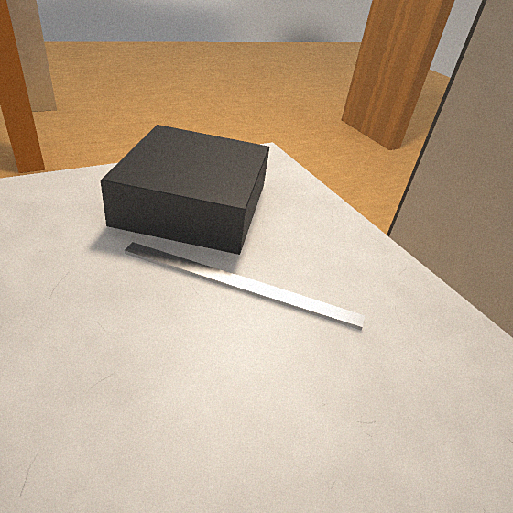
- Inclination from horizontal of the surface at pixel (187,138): 0 degrees
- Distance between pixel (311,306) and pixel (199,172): 150 mm
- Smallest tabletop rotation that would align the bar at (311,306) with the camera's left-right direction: 18 degrees
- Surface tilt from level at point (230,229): 90 degrees
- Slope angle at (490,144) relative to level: 90 degrees
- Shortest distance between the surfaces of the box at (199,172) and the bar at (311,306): 16 mm
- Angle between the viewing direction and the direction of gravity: 51 degrees
